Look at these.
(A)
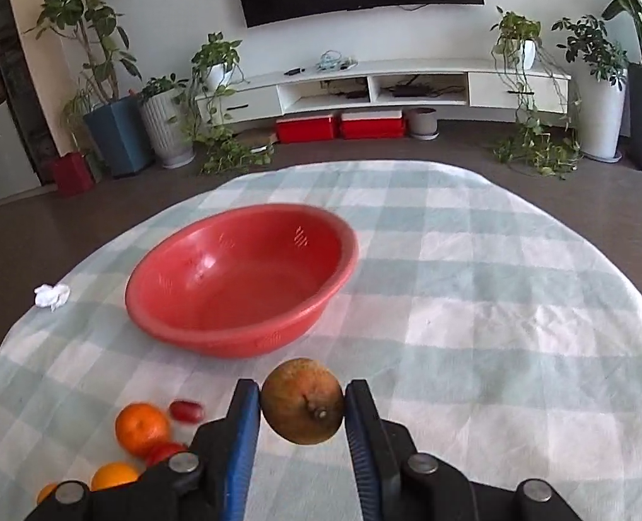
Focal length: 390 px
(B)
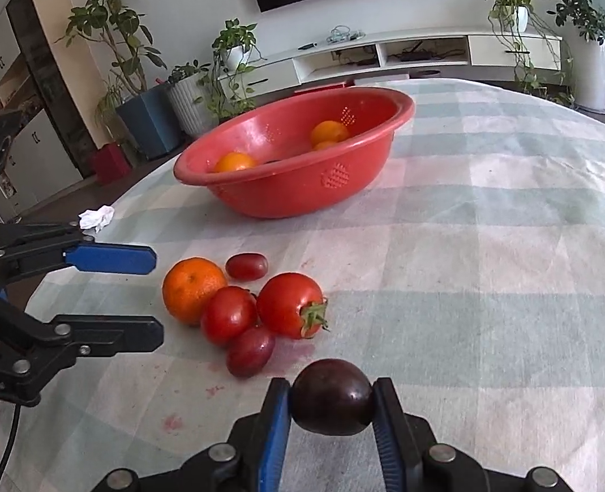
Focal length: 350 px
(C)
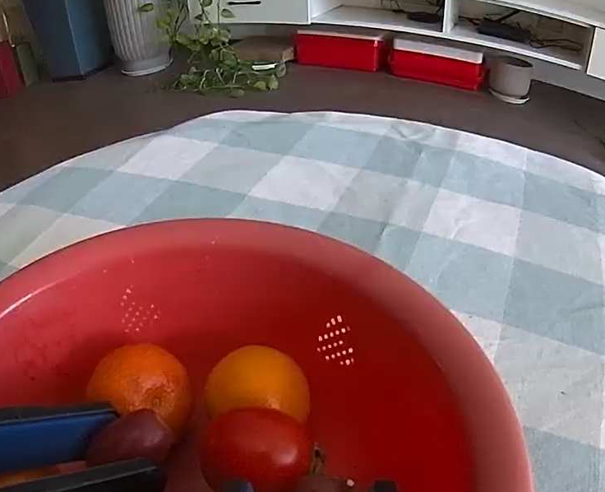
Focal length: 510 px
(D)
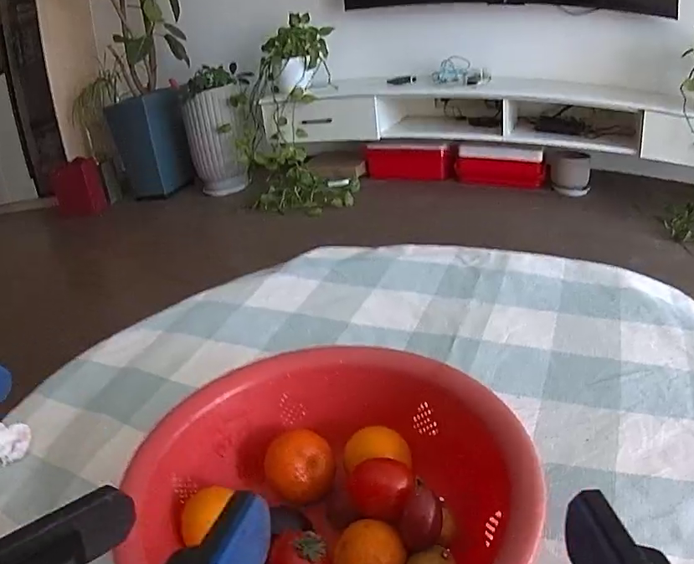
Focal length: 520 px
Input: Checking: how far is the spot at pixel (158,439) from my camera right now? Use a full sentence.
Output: The spot at pixel (158,439) appears at a camera distance of 246 mm.
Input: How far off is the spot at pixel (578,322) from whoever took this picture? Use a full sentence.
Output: From the viewpoint of this photo, the spot at pixel (578,322) is 380 mm away.
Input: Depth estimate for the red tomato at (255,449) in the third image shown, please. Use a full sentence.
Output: The distance from the camera to the red tomato at (255,449) in the third image shown comes out to 124 mm.
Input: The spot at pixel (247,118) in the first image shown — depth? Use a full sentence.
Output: The distance from the camera to the spot at pixel (247,118) in the first image shown comes out to 2071 mm.
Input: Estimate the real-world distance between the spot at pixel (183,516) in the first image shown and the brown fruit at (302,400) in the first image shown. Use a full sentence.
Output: The actual distance between the spot at pixel (183,516) in the first image shown and the brown fruit at (302,400) in the first image shown is close to 54 mm.
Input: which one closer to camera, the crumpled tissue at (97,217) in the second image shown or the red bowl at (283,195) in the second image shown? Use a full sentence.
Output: For the crumpled tissue at (97,217) in the second image shown versus the red bowl at (283,195) in the second image shown, closer to the camera is the red bowl.
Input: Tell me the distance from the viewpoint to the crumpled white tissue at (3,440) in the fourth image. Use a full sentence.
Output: From the look of it, the crumpled white tissue at (3,440) in the fourth image is 316 mm from the camera.
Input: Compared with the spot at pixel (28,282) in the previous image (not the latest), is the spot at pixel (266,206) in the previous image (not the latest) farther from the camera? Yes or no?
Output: yes
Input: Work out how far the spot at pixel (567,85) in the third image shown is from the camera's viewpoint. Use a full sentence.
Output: From where the picture was taken, the spot at pixel (567,85) in the third image shown is about 1814 mm away.
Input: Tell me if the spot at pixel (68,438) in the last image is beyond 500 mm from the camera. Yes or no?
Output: no
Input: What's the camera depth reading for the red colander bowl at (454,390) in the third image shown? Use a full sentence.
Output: The z-distance from the camera to the red colander bowl at (454,390) in the third image shown is 130 mm.
